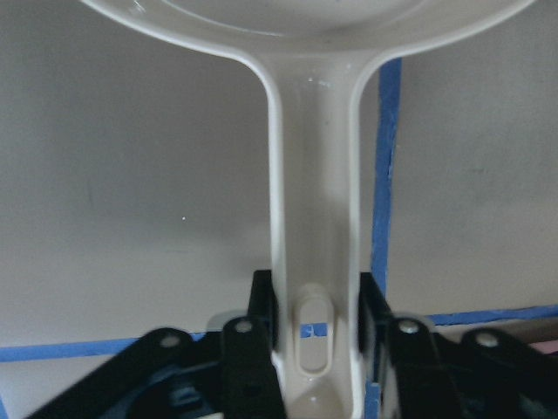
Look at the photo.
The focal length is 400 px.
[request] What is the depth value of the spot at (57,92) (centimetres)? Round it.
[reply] 18 cm from the camera.
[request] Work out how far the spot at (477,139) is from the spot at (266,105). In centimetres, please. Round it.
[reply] That's roughly 11 cm.
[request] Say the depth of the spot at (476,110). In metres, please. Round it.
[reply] It's 0.20 m away.
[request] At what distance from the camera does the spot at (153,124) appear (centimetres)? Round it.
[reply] That's 19 cm.
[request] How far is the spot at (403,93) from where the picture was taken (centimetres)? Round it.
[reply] It's 20 cm away.
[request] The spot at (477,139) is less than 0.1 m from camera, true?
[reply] No
